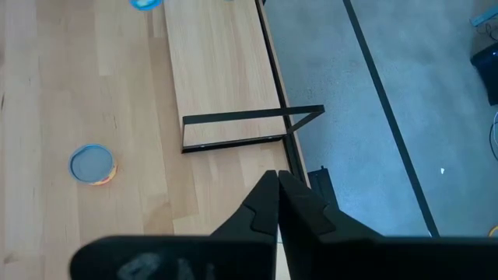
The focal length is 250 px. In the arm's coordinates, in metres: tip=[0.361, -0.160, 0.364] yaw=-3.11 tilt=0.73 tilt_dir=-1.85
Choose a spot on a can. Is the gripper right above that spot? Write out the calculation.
Can: at (92, 162)
Going straight down, the gripper lands at: (197, 213)
Gap right in the picture ≈ -0.175 m
Gap up in the picture ≈ 0.073 m
Picture right, in the arm's axes = (cos(yaw), sin(yaw)) = (cos(-3.11), sin(-3.11)) = (-1.000, -0.032)
Picture up, in the arm's axes = (-sin(yaw), cos(yaw)) = (0.032, -1.000)
Move = gap right × picture right + gap up × picture up = -0.175 × (-1.000, -0.032) + 0.073 × (0.032, -1.000) = (0.177, -0.067) m
Target = tip + move = (0.361, -0.160) + (0.177, -0.067) = (0.538, -0.227) m
Distance to move = √(0.177² + (-0.067)²) = 0.189 m
Lined up (within 0.02 m)? 0.189 ≥ 0.02, so no
